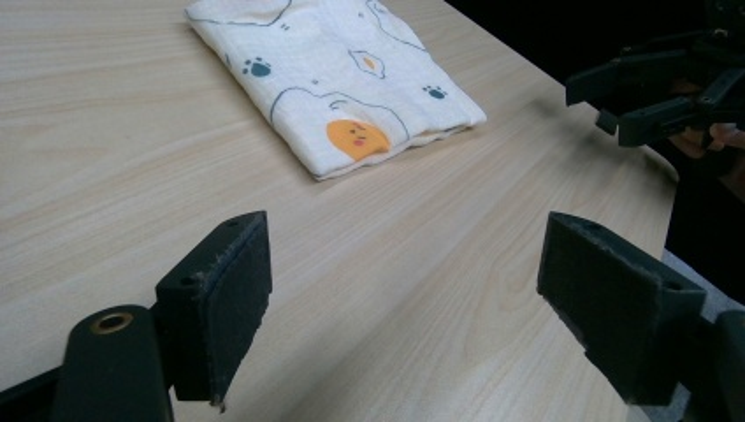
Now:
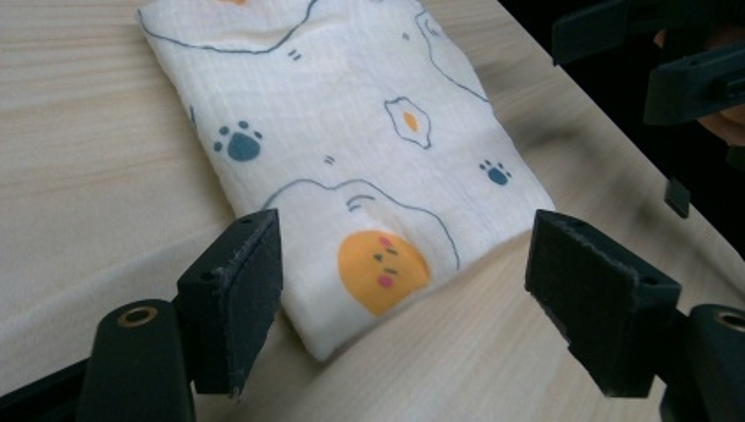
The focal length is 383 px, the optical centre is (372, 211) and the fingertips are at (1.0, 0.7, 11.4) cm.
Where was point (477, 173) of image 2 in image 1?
[420, 92]
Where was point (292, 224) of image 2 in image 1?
[294, 106]
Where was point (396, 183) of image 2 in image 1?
[361, 93]
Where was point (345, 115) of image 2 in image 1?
[322, 58]
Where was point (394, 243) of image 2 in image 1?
[362, 125]
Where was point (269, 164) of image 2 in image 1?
[277, 77]
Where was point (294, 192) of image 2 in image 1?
[294, 92]
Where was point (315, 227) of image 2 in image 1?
[309, 111]
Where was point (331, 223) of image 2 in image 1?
[320, 112]
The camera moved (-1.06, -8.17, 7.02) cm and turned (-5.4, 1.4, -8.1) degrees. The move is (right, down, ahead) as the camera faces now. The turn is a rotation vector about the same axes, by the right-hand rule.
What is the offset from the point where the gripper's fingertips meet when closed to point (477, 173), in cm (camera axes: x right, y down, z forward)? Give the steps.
Match in image 1: (420, 92)
Lens distortion: small
Corrected for the turn = (420, 92) rotated by (5.4, -1.4, 8.1) degrees = (431, 59)
Parallax in y = 59 - 173 = -114 px
Pixels from centre = 59 - 211 = -152 px
Depth = (focal length · move down - pixels from centre · move ahead) / parallax = (383 · (-8.17) - (-152) · 7.02) / (-114) = (-3129.11 - (-1067.04)) / (-114) = -2062.07 / (-114) = 18.1 cm
Right of the camera = (x - centre x) · depth / focal length = (477 - 372) · 18.1 / 383 = 5.0 cm
Down from the camera = (y - centre y) · depth / focal length = (173 - 211) · 18.1 / 383 = -1.8 cm
From the fingertips = (right, down, depth) - fingertips = (5.0, -1.8, 18.1) - (1.0, 0.7, 11.4) = (4.0, -2.5, 6.7) cm
Between the fingers? no
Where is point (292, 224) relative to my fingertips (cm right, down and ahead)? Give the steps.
Match in image 1: (294, 106)
Lens distortion: small
Corrected for the turn = (294, 106) rotated by (5.4, -1.4, 8.1) degrees = (300, 54)
Parallax in y = 54 - 224 = -170 px
Pixels from centre = 54 - 211 = -157 px
Depth = (focal length · move down - pixels from centre · move ahead) / parallax = (383 · (-8.17) - (-157) · 7.02) / (-170) = (-3129.11 - (-1102.14)) / (-170) = -2026.97 / (-170) = 11.9 cm
Right of the camera = (x - centre x) · depth / focal length = (292 - 372) · 11.9 / 383 = -2.5 cm
Down from the camera = (y - centre y) · depth / focal length = (224 - 211) · 11.9 / 383 = 0.4 cm
From the fingertips = (right, down, depth) - fingertips = (-2.5, 0.4, 11.9) - (1.0, 0.7, 11.4) = (-3.5, -0.3, 0.5) cm
Between the fingers? maybe
